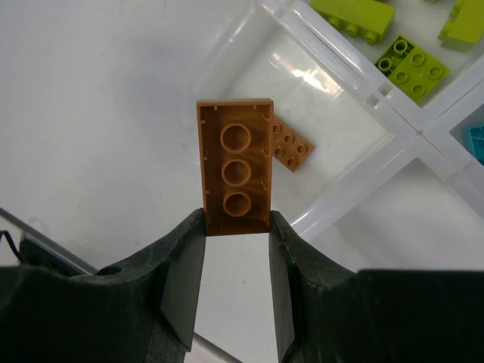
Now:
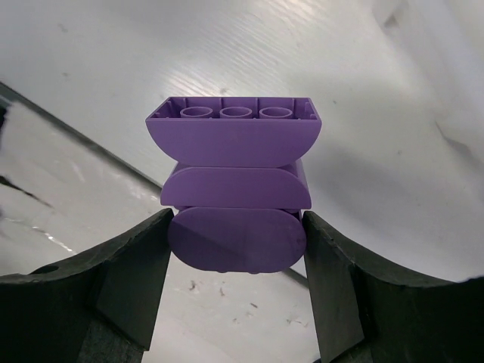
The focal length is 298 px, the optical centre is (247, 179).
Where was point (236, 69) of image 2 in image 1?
[249, 270]
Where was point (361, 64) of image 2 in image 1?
hidden
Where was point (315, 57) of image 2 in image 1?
hidden
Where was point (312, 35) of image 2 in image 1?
hidden
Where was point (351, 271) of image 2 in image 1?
on the gripper
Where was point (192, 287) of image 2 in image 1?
out of view
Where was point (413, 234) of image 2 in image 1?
out of view
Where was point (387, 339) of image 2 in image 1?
on the gripper
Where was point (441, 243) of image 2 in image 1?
out of view
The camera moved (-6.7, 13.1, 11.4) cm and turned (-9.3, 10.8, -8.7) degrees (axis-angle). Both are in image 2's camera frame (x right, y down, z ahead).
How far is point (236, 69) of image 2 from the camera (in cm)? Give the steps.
In image 1: (249, 270)
Lens distortion: small
Without the rotation = (249, 270) rotated by (9.3, -10.8, 8.7) degrees = (183, 216)
Shift in y = 216 - 69 = 147 px
Pixels from centre = 216 - 179 = 37 px
Depth = (focal length * move down - pixels from centre * move ahead) / shift = (298 * 13.1 - 37 * 11.4) / 147 = (3903.8 - 421.8) / 147 = 3482 / 147 = 23.7 cm
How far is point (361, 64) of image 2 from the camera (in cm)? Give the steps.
In image 1: hidden, so can't triangulate
Depth: about 21.4 cm
